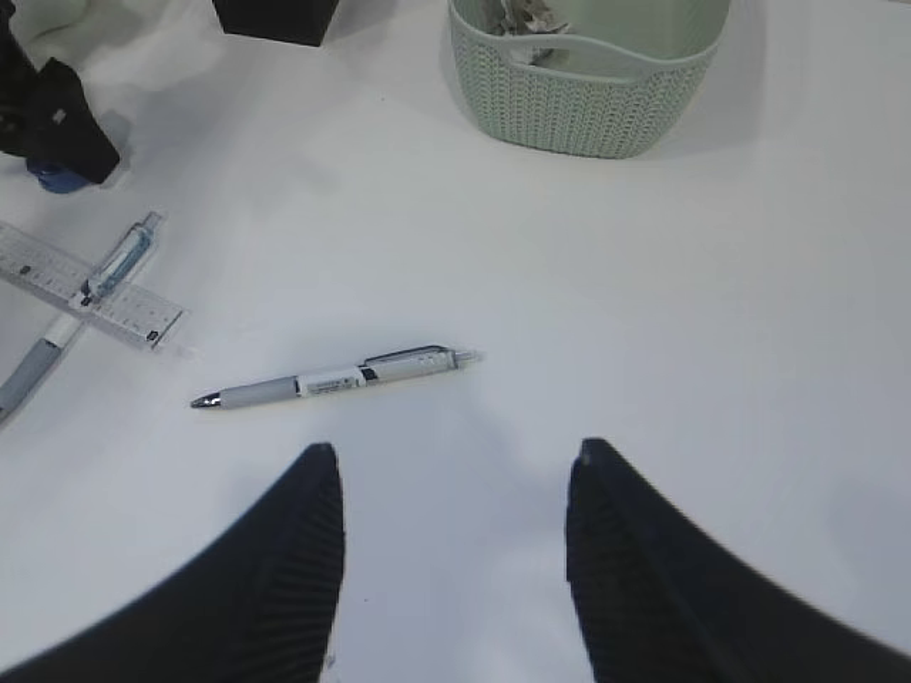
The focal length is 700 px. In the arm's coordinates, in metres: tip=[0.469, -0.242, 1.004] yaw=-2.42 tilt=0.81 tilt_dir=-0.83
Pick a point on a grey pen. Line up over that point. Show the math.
Grey pen: at (333, 379)
Spot straight below the gripper: (456, 548)
Error right in the image ~ -0.063 m
Error up in the image ~ 0.085 m
Image right, in the arm's axes = (cos(yaw), sin(yaw)) = (cos(-2.42), sin(-2.42)) = (-0.751, -0.661)
Image up, in the arm's axes = (-sin(yaw), cos(yaw)) = (0.661, -0.751)
Move = error right * image right + error up * image up = -0.063 * (-0.751, -0.661) + 0.085 * (0.661, -0.751) = (0.103, -0.022) m
New position = tip + move = (0.469, -0.242) + (0.103, -0.022) = (0.572, -0.264) m
Distance to move = sqrt(0.103**2 + (-0.022)**2) = 0.105 m
Lined up already (within 0.02 m)? 0.105 >= 0.02, so no
